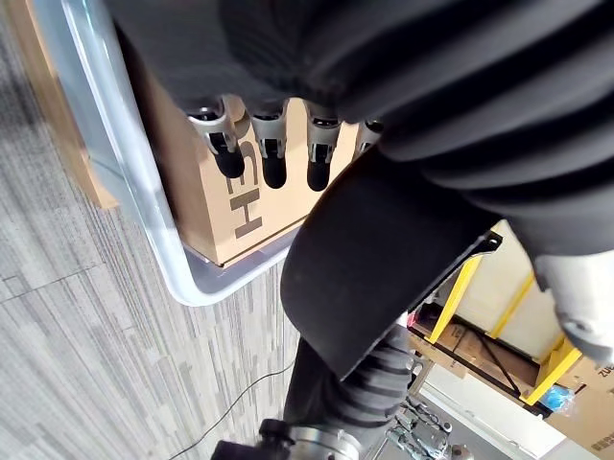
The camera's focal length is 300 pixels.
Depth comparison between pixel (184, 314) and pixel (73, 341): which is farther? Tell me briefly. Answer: Pixel (184, 314) is the more distant one.
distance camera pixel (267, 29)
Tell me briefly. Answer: 2.3 inches from the camera.
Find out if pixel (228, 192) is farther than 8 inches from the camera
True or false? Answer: True.
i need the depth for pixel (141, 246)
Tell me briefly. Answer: Somewhere near 32.5 inches.
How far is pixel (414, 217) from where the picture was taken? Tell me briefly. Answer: About 3.9 inches.
